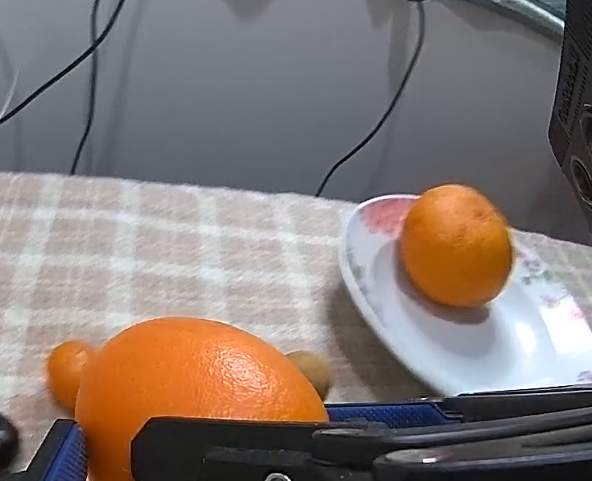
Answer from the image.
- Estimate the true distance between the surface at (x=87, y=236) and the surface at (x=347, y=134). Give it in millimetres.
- 321 mm
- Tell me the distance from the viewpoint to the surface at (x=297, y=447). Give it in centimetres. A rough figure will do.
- 8 cm
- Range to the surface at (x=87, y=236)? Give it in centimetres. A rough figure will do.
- 25 cm
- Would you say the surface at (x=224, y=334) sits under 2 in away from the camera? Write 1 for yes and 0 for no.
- 0
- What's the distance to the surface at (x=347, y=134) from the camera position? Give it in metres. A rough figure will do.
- 0.50 m
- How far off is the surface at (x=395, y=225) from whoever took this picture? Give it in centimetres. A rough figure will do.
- 31 cm
